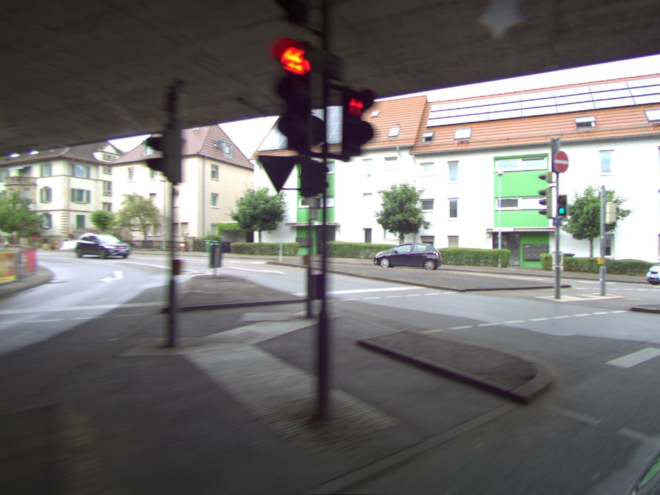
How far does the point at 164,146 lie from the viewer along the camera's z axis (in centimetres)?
532

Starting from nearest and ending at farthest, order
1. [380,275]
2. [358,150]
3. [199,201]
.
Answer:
[358,150]
[380,275]
[199,201]

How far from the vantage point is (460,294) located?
1090 cm

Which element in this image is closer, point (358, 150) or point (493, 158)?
point (358, 150)

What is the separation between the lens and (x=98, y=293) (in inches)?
432

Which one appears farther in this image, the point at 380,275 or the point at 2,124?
the point at 380,275

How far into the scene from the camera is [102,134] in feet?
36.0

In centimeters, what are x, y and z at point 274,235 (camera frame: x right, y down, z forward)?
(-488, -103, 3666)

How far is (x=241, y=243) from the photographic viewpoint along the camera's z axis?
111 ft

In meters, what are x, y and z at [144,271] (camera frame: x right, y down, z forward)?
(-7.69, 0.97, 17.43)

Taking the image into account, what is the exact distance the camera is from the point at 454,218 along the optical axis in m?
30.4

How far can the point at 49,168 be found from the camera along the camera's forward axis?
50.4 m

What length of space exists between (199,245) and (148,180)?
11883 millimetres

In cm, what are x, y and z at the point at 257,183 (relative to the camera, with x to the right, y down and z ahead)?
(-661, -557, 3753)

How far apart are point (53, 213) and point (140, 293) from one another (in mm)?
48614

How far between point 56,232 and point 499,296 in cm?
5391

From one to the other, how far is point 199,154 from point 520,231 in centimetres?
2986

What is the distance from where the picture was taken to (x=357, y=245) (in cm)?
2944

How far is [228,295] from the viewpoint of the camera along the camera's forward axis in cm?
953

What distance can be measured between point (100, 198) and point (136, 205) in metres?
18.2

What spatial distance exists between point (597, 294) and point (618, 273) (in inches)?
602

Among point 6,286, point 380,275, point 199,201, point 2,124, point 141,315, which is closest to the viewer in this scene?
point 141,315

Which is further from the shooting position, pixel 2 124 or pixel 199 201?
pixel 199 201
